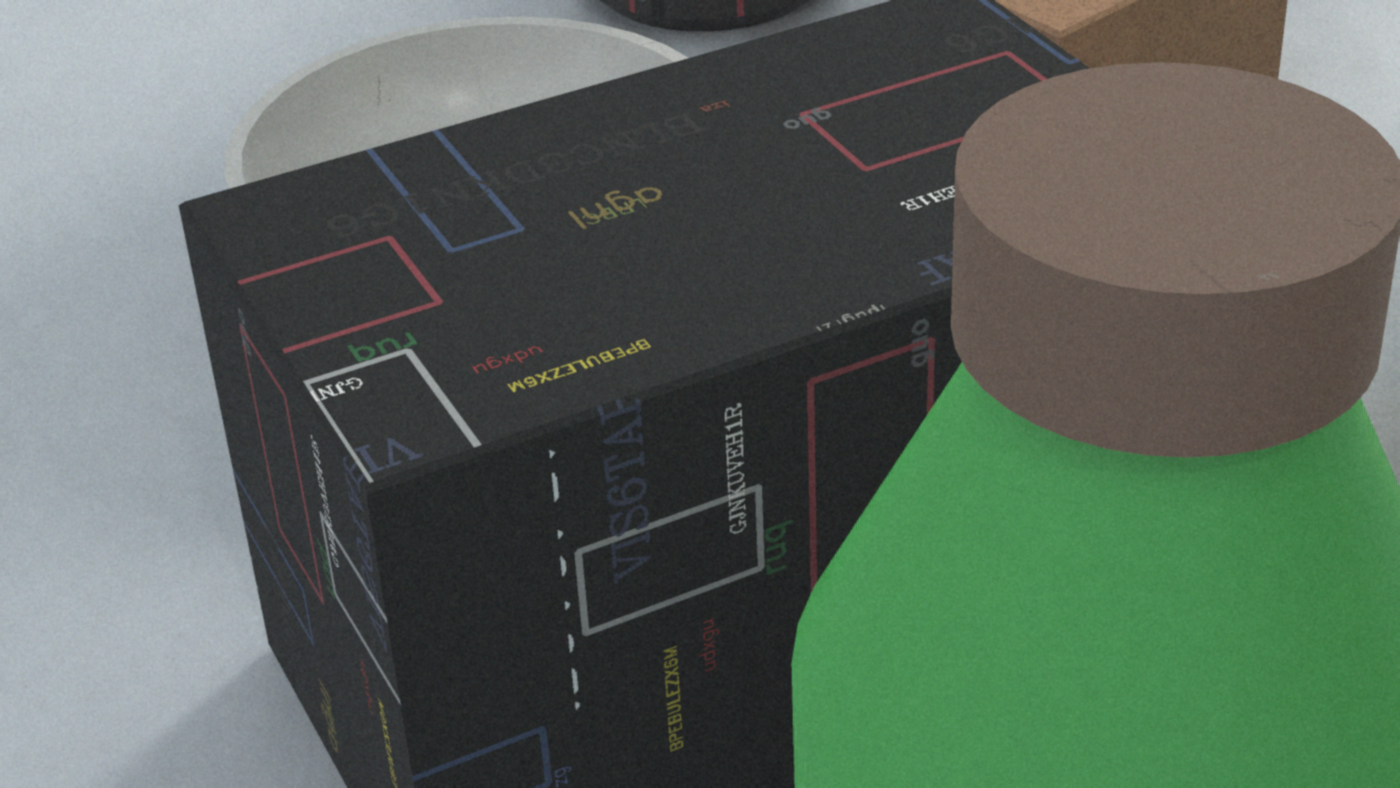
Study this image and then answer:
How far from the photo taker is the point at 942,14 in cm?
33.2

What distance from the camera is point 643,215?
0.29 metres

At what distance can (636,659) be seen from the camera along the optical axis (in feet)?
0.93

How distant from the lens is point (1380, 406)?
1.254 ft

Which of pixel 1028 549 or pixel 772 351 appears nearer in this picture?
pixel 1028 549

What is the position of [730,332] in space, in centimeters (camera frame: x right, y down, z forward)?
(0.4, -0.7, 27.1)

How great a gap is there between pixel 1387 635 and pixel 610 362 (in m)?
0.12

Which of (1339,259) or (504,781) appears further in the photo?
(504,781)

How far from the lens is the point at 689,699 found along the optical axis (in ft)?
0.96

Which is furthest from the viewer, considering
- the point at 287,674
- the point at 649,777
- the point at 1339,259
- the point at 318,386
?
the point at 287,674

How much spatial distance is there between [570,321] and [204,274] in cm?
5.4

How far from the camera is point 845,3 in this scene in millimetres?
504

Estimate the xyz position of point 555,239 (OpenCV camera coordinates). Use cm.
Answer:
(-1.8, -1.9, 28.9)

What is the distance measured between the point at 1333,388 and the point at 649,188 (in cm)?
15.3

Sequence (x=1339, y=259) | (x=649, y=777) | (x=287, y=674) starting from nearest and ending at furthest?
1. (x=1339, y=259)
2. (x=649, y=777)
3. (x=287, y=674)

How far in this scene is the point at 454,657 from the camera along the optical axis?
0.27 m

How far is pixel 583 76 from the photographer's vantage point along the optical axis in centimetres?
44.9

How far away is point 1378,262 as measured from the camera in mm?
151

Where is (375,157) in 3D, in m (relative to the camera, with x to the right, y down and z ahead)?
(-0.043, -0.031, 0.307)

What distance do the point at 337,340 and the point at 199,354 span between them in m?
0.14

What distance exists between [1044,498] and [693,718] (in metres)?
0.14

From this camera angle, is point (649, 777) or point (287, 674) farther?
point (287, 674)
